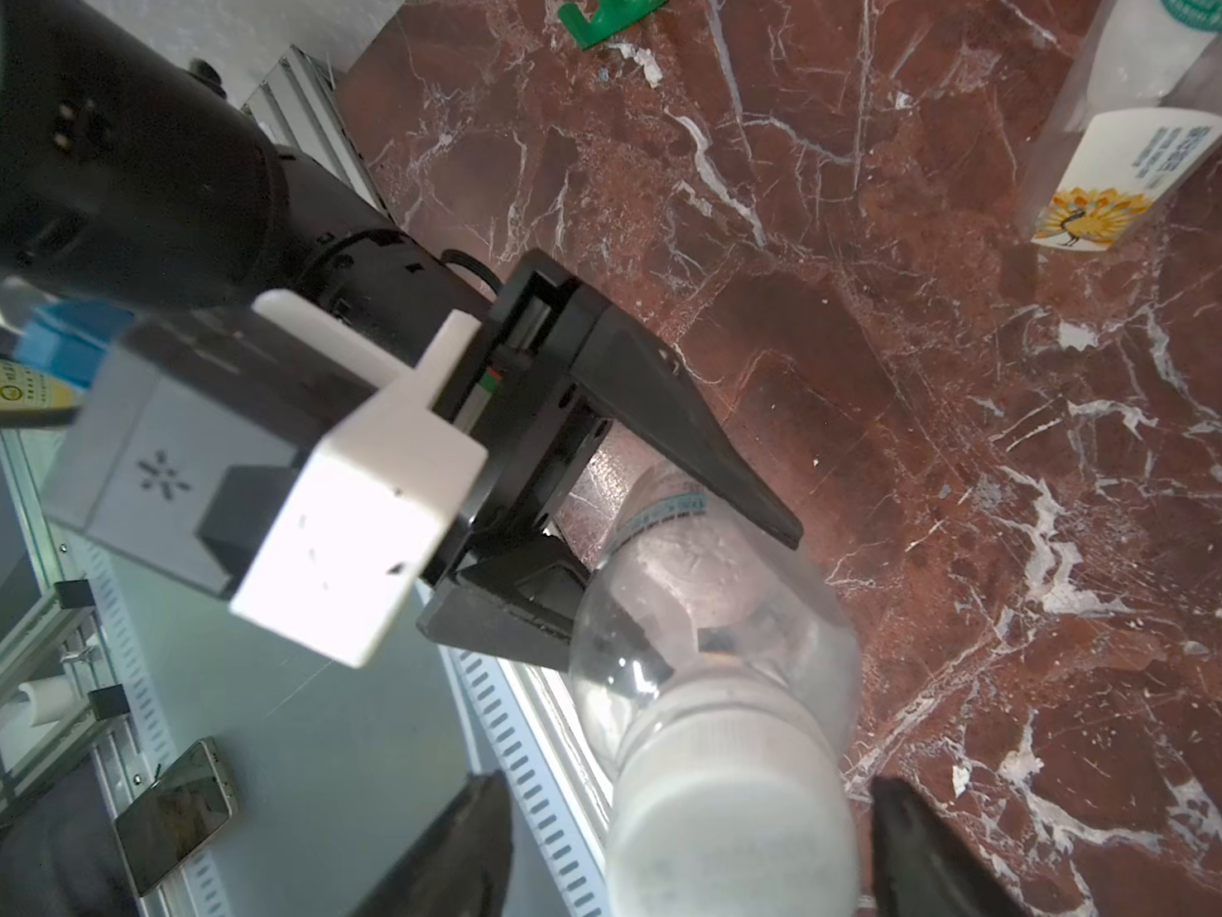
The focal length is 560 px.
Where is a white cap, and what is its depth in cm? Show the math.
Pixel: (733, 833)
Endpoints: (608, 839), (856, 839)
Size in pixels = 856 - 608 = 248 px
Physical size ≈ 3.6 cm
Depth = focal length · physical size / size in pixels = 560 · 3.6 / 248 = 8.1 cm
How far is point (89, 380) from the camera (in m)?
0.082
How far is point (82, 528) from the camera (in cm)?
7.5
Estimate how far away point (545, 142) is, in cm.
44.1
